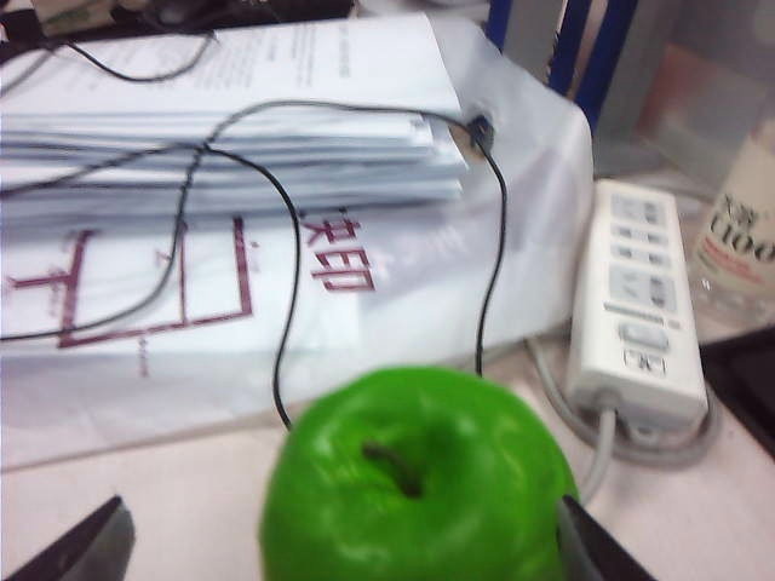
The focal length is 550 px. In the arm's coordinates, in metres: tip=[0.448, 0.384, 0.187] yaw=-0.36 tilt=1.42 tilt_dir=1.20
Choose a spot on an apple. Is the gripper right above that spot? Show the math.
Apple: pixel (420, 472)
Where the gripper would land: (340, 565)
Error right in the picture ≈ 0.016 m
Error up in the picture ≈ 0.021 m
Picture right, in the arm's axes = (cos(yaw), sin(yaw)) = (cos(-0.36), sin(-0.36)) = (0.936, -0.352)
Picture up, in the arm's axes = (-sin(yaw), cos(yaw)) = (0.352, 0.936)
Move = error right × picture right + error up × picture up = 0.016 × (0.936, -0.352) + 0.021 × (0.352, 0.936) = (0.022, 0.014) m
Target = tip + move = (0.448, 0.384) + (0.022, 0.014) = (0.470, 0.398) m
Distance to move = √(0.022² + 0.014²) = 0.026 m
Lined up (within 0.02 m)? 0.026 ≥ 0.02, so no
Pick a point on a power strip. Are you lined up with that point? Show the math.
Power strip: pixel (633, 362)
Where the gripper would land: (340, 565)
Error right in the picture ≈ 0.125 m
Error up in the picture ≈ 0.127 m
Picture right, in the arm's axes = (cos(yaw), sin(yaw)) = (cos(-0.36), sin(-0.36)) = (0.936, -0.352)
Picture up, in the arm's axes = (-sin(yaw), cos(yaw)) = (0.352, 0.936)
Move = error right × picture right + error up × picture up = 0.125 × (0.936, -0.352) + 0.127 × (0.352, 0.936) = (0.162, 0.075) m
Target = tip + move = (0.448, 0.384) + (0.162, 0.075) = (0.610, 0.459) m
Distance to move = √(0.162² + 0.075²) = 0.179 m
Lined up (within 0.02 m)? 0.179 ≥ 0.02, so no
